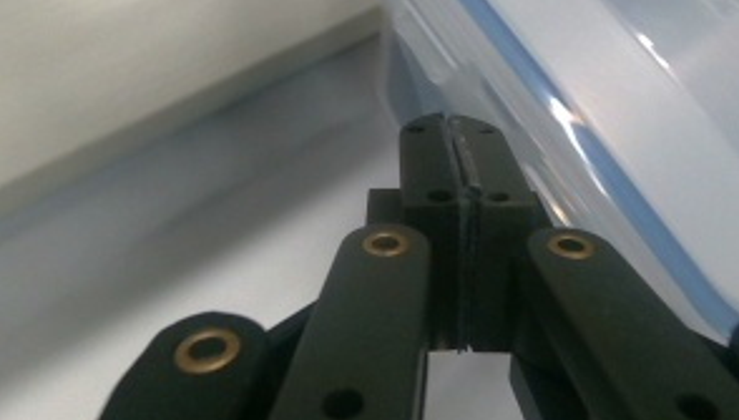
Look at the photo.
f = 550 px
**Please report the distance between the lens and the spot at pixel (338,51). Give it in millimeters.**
Around 175 millimeters

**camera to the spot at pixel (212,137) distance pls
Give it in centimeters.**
Around 15.9 centimeters

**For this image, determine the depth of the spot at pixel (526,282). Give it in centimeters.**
Around 7.6 centimeters

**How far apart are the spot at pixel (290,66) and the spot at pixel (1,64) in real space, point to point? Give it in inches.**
Around 2.9 inches

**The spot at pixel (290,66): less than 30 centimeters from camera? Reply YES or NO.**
YES

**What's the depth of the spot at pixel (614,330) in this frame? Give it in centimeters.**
Around 6.1 centimeters

